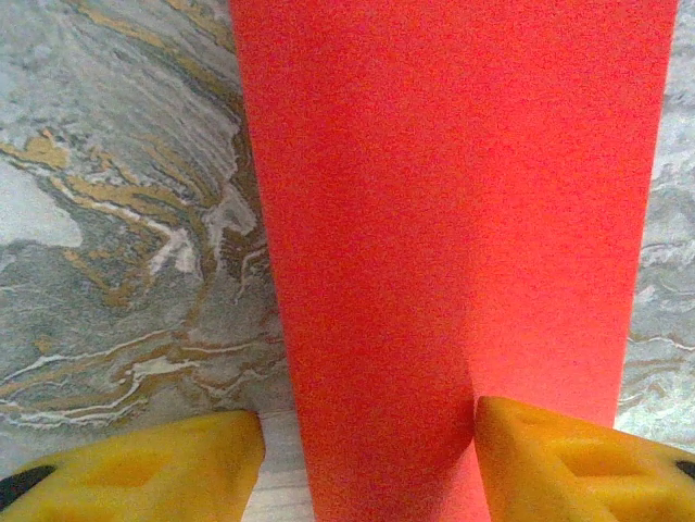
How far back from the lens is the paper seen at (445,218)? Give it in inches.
3 in
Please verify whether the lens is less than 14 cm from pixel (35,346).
yes
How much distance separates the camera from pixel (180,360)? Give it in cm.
8 cm
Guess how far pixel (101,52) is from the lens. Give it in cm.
6 cm
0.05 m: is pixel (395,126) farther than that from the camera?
yes
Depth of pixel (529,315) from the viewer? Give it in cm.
10 cm
